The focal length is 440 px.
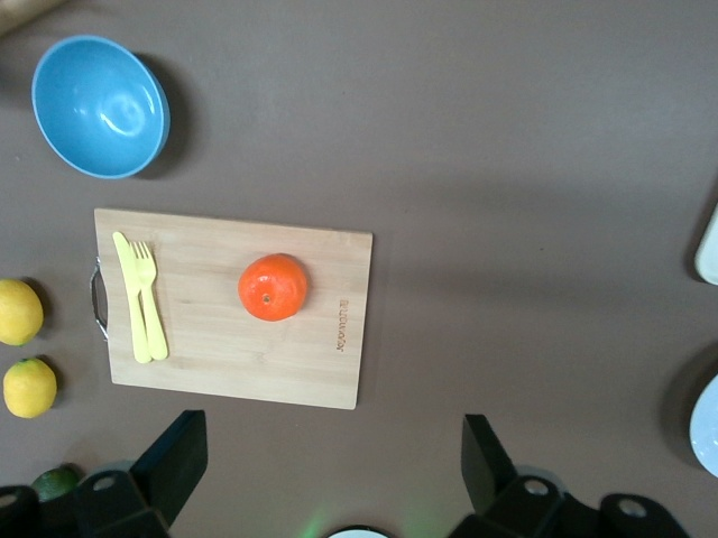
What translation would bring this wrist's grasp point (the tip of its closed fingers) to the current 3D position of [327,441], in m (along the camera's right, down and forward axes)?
(-0.039, 0.172, 0.442)

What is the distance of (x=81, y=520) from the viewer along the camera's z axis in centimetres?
9.3

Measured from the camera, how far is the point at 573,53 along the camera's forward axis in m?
0.45

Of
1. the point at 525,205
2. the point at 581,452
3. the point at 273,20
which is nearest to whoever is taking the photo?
the point at 273,20

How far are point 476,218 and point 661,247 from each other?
0.22m

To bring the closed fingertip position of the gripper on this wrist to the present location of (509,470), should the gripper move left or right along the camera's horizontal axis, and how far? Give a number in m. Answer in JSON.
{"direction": "right", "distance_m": 0.050}

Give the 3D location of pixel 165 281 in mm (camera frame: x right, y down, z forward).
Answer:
(-242, 10, 533)

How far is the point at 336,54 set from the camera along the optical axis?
46.0 cm

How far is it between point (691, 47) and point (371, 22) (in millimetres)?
332

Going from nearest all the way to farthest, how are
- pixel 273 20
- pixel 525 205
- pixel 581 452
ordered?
pixel 273 20 < pixel 525 205 < pixel 581 452

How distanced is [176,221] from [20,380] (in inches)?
11.75

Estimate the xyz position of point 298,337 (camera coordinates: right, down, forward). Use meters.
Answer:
(-0.080, 0.081, 0.549)

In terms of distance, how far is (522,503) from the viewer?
99mm

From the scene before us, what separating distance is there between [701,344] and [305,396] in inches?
20.09

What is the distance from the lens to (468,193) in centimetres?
49.9

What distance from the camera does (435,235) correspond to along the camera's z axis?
0.52 metres

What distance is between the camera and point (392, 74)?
464 millimetres

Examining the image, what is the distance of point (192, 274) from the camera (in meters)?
0.53

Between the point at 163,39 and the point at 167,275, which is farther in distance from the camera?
the point at 167,275

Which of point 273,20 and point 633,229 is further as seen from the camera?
point 633,229

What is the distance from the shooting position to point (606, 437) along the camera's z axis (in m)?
0.59

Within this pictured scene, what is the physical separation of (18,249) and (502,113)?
604 millimetres

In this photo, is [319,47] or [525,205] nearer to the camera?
[319,47]

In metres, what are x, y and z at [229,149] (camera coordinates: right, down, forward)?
(-0.152, -0.142, 0.494)

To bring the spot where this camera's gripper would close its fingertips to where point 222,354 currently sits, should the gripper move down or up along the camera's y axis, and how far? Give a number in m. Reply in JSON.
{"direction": "down", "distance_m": 0.042}

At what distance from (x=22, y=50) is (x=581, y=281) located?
2.253ft

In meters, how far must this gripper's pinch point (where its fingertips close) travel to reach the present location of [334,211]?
0.37
